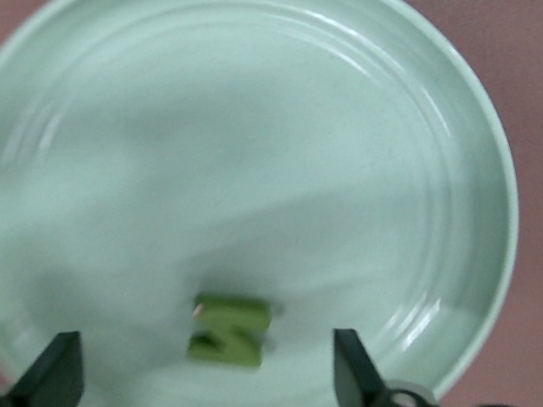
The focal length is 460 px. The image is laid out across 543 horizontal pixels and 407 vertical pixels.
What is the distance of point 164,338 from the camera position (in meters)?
0.195

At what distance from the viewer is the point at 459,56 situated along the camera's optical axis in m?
0.142

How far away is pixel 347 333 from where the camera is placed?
5.79 inches

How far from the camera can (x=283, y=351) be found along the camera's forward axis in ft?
0.650

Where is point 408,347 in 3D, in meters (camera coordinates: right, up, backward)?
(0.054, -0.057, -0.189)

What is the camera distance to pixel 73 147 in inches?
6.46

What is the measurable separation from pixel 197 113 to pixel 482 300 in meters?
0.122

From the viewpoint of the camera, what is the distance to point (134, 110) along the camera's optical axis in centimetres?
16.1

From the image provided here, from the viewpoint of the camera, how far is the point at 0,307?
0.560ft

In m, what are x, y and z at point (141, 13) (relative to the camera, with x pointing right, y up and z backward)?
(-0.043, 0.063, -0.143)

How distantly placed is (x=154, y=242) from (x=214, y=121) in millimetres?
55

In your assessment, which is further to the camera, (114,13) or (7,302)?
(7,302)

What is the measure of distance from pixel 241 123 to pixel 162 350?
0.104m

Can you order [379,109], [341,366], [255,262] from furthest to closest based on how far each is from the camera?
[255,262] > [379,109] > [341,366]

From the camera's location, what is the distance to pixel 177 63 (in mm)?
155

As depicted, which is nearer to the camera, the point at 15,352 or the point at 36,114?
the point at 36,114

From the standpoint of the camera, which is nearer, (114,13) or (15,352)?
(114,13)

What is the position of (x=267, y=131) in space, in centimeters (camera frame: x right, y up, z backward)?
(-0.2, 2.6, -16.6)

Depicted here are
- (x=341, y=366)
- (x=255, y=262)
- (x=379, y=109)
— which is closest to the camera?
(x=341, y=366)

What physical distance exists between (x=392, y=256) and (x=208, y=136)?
8.5cm

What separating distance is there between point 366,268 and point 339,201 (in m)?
0.030

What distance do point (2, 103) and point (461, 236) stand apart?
0.167m

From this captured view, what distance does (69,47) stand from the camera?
0.469ft
